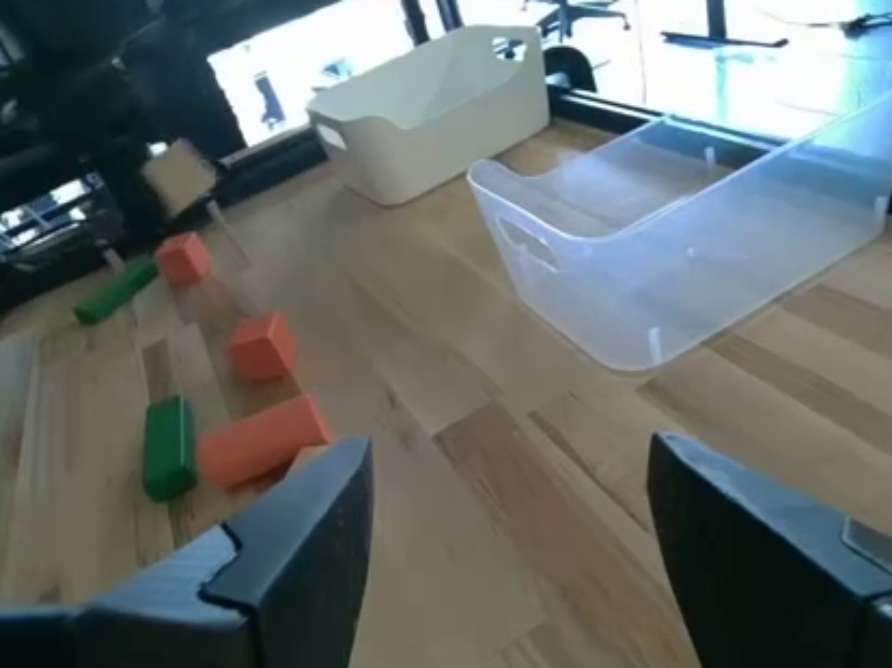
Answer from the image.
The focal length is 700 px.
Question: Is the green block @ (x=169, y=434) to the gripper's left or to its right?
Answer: left

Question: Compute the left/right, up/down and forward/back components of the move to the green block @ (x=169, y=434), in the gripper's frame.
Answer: left 16.8 cm, down 12.9 cm and forward 25.0 cm

